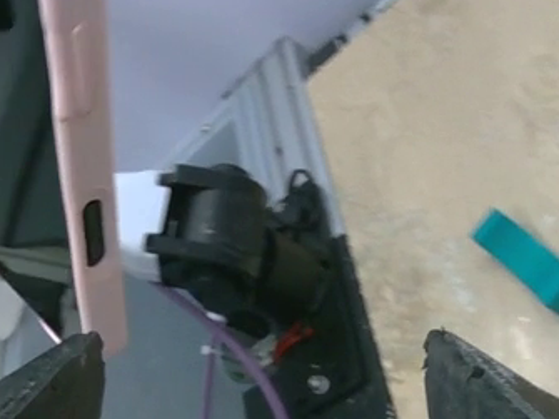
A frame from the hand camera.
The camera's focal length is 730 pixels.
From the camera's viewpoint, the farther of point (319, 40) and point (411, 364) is point (319, 40).
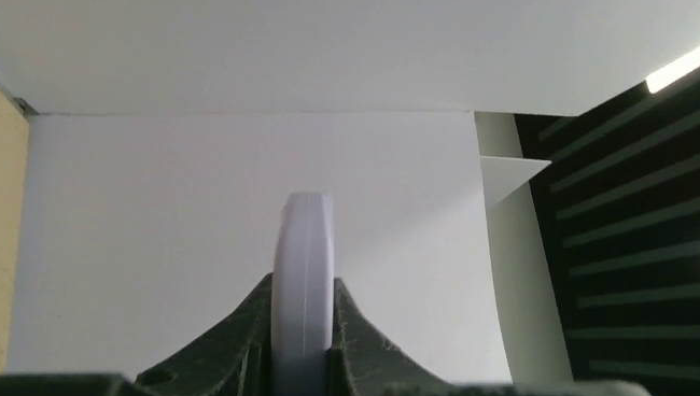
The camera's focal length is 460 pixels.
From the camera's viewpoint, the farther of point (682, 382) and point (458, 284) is point (682, 382).
